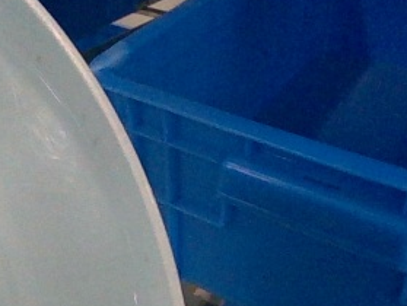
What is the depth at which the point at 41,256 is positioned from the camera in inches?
4.14

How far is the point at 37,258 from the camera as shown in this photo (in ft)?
0.346

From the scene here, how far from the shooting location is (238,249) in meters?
0.385

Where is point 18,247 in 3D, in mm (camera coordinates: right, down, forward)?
(-35, 18, 107)

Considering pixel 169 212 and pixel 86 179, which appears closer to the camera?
pixel 86 179

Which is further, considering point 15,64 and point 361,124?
point 361,124

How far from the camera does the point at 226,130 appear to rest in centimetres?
32.6

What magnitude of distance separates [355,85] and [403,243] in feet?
1.398

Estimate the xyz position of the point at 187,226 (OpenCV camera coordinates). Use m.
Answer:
(-0.012, 0.050, 0.400)

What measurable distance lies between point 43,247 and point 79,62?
0.117ft

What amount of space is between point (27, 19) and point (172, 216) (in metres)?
0.310

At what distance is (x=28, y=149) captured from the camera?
104 mm

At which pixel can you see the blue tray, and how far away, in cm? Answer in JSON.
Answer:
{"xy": [292, 212], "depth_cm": 32.9}

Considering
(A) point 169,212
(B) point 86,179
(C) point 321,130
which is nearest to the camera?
(B) point 86,179

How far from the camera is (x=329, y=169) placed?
0.313 metres

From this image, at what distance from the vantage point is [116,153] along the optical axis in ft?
0.302

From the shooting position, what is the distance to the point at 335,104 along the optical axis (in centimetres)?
67.4

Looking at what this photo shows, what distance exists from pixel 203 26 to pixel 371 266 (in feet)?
0.762
